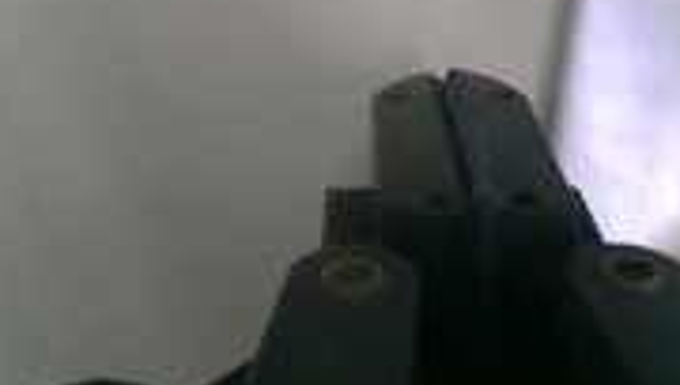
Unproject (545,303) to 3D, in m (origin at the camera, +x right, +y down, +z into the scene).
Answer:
(0.019, 0.010, 0.078)

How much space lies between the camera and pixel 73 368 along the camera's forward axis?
0.129 meters

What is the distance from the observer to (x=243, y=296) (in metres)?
0.125

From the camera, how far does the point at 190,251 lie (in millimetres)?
126

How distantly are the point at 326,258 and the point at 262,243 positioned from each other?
0.164 feet

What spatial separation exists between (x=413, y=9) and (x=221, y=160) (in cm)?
3.7

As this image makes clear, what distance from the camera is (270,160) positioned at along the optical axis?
12.4cm

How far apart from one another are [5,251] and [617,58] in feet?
0.319

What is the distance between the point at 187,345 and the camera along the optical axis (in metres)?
0.127

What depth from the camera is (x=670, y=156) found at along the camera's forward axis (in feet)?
0.379

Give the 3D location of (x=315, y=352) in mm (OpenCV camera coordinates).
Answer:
(-2, 12, 64)

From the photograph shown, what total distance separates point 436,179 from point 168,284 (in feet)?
0.194

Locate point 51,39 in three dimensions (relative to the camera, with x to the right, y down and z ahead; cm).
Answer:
(-4.6, -2.4, 12.9)

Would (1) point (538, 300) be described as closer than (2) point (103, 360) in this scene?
Yes

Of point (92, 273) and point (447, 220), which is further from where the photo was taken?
point (92, 273)

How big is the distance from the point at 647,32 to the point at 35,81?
94mm

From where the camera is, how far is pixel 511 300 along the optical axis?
0.260ft

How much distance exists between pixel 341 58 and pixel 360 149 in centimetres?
1.4

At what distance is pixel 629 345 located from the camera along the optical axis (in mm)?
63

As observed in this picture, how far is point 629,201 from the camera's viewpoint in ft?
0.383

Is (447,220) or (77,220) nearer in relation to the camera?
(447,220)
